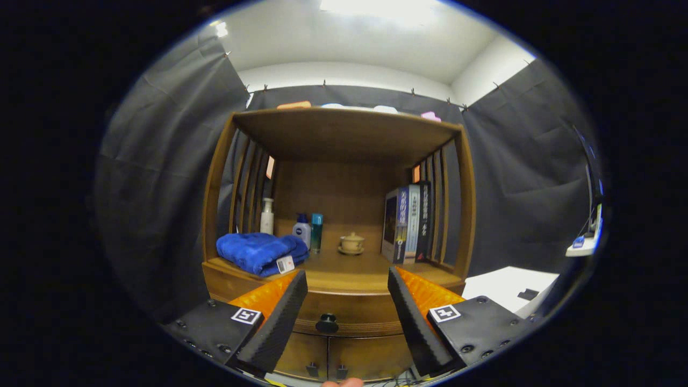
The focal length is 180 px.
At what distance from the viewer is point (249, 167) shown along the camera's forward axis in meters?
0.47

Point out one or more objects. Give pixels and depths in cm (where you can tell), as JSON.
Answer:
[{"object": "white table", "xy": [505, 287]}, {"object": "saucer", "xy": [351, 253], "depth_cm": 56.6}, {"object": "folded blue towel", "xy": [260, 251], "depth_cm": 29.7}]

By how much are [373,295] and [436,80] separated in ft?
11.03

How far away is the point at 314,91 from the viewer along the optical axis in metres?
1.36

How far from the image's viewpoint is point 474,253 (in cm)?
101.3

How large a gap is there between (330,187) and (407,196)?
31.2cm

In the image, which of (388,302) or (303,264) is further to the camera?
(303,264)

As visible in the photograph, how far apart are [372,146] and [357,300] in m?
0.46

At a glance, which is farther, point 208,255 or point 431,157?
point 431,157

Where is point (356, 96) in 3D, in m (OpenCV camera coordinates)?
(0.071, -1.100, 1.354)

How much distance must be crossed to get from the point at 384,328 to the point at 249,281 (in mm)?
289

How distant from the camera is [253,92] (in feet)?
4.51

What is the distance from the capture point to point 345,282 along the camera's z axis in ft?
1.05

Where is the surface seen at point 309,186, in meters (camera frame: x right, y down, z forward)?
(-0.156, -0.065, 0.683)

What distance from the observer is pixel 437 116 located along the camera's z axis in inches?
52.29

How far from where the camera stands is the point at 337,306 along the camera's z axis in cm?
26.6

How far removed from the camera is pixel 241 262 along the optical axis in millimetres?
278

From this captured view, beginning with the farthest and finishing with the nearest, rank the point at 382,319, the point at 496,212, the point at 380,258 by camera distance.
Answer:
the point at 496,212 → the point at 380,258 → the point at 382,319
